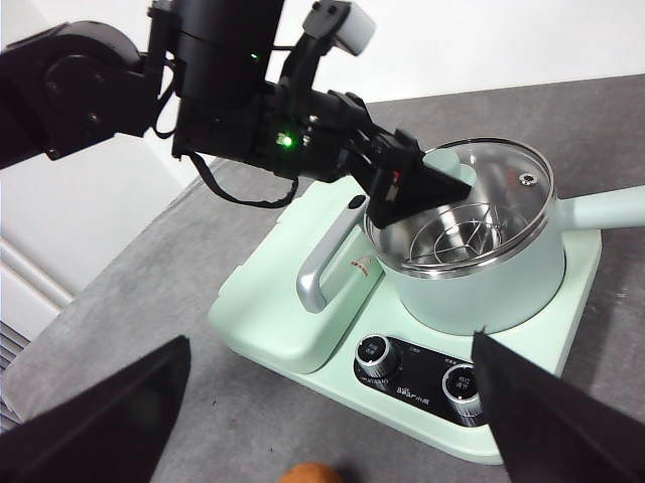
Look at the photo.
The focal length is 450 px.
vertically in the picture, does the lid go down or up to reach the knob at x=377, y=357? Down.
Does the lid show up to the left of the hand in the frame? Yes or no? No.
The knob: move left or right to align with the gripper? Left.
